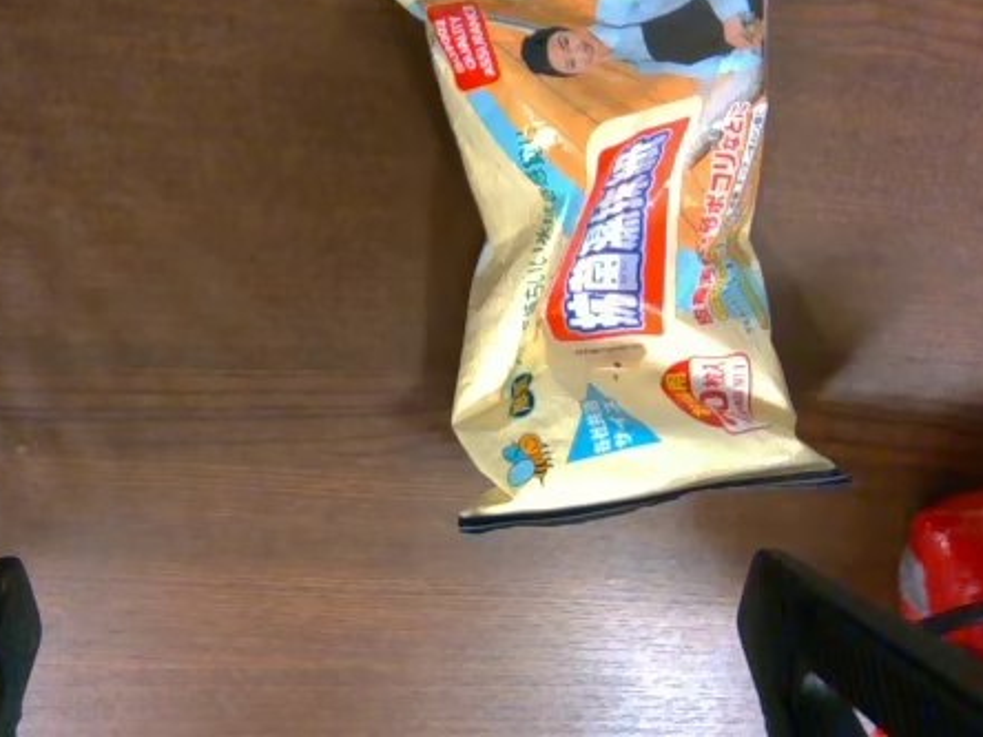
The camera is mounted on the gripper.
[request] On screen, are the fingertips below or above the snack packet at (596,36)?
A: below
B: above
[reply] A
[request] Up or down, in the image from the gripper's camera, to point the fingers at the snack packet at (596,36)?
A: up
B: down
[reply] A
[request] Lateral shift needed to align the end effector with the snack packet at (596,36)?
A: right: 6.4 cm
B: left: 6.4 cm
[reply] A
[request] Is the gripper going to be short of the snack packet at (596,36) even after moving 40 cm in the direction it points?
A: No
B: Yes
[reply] A
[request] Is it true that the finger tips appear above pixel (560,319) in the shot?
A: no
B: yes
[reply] A
